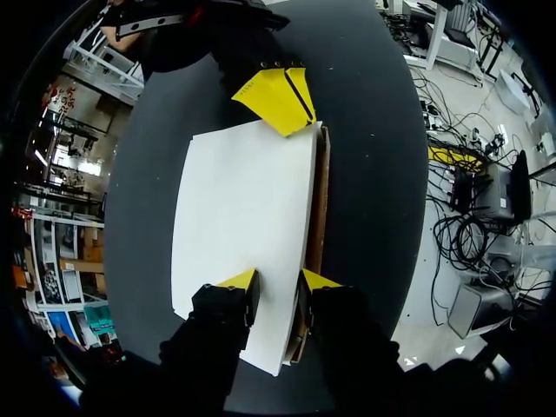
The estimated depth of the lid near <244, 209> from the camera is 117 millimeters.
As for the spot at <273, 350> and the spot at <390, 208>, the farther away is the spot at <390, 208>.
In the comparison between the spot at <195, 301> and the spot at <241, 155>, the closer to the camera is the spot at <195, 301>.
